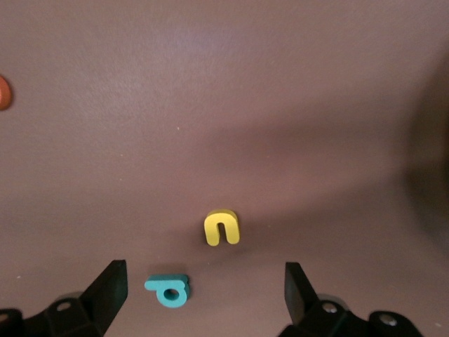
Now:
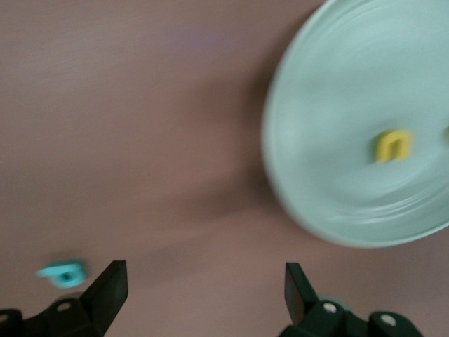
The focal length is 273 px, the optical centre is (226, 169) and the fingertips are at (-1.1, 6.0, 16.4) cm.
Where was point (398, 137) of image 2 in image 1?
out of view
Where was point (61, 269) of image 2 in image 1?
[164, 284]
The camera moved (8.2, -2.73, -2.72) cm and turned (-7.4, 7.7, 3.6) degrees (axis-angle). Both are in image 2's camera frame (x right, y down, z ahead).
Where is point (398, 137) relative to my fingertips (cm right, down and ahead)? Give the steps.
Same point in image 1: out of view, so can't triangulate
Depth ≈ 20.3 cm
Right of the camera ≈ 13.0 cm
Down from the camera ≈ -2.4 cm
Offset = (right, down, depth) - fingertips = (13.0, -2.4, 20.3) - (-1.1, 6.0, 16.4) = (14.1, -8.4, 3.9) cm
Would closing now pinch that exact spot? no
